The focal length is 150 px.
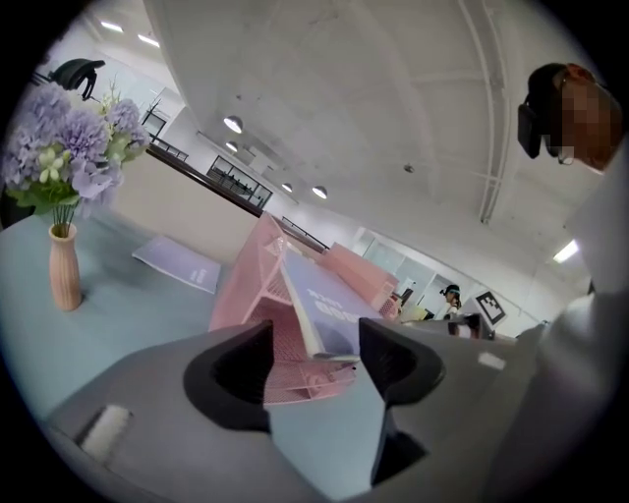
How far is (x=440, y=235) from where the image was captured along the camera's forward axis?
9.612ft

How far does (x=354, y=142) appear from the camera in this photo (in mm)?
3127

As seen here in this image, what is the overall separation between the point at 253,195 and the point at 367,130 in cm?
524.5

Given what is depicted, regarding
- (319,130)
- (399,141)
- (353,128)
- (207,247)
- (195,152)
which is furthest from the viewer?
(195,152)

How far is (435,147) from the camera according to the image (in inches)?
76.39

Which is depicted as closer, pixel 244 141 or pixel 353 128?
pixel 353 128

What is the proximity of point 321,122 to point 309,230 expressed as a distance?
155.54 inches

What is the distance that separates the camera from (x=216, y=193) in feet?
1.482

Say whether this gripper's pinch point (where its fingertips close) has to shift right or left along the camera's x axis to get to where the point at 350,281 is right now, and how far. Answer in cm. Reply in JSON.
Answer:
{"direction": "right", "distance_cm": 7.5}

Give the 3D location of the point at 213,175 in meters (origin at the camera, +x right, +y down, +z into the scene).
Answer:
(-4.324, -3.105, 5.111)

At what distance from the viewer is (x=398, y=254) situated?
5033 mm

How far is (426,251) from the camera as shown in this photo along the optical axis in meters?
3.094

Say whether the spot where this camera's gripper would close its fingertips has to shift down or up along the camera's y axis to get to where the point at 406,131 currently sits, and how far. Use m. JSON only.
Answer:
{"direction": "up", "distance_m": 2.242}

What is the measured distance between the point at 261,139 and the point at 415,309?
23.073 feet

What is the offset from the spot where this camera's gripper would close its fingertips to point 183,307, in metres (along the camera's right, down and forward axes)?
(-0.316, 0.084, 0.150)

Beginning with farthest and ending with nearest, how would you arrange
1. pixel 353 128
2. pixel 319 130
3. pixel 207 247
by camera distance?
pixel 319 130
pixel 353 128
pixel 207 247

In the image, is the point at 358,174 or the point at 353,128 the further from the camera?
the point at 358,174

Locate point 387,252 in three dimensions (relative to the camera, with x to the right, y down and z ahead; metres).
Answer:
(2.672, 0.154, 5.228)

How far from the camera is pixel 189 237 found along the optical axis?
447mm

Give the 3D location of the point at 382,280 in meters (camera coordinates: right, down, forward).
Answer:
(0.139, 0.066, 0.291)

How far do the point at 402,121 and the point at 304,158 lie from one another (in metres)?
3.719

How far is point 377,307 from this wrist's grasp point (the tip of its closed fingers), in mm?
238

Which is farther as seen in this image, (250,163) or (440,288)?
(250,163)

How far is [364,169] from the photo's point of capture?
3884mm

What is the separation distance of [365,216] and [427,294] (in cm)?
351.1

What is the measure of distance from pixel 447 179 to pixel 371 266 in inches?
144.36

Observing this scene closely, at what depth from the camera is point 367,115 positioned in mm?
2206
